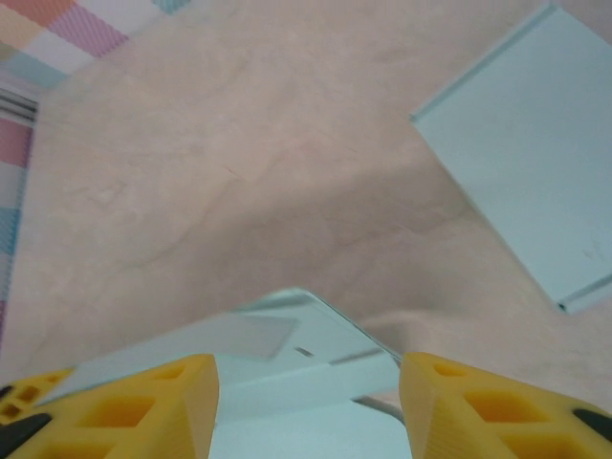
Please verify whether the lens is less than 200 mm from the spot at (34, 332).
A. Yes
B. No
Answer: B
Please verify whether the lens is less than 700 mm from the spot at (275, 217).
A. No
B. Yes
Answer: B
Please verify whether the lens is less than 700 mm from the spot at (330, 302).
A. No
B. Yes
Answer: B
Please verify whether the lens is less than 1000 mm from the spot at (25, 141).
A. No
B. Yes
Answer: B
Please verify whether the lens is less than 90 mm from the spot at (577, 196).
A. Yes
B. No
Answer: B
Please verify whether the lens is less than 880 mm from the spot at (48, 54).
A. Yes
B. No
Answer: A
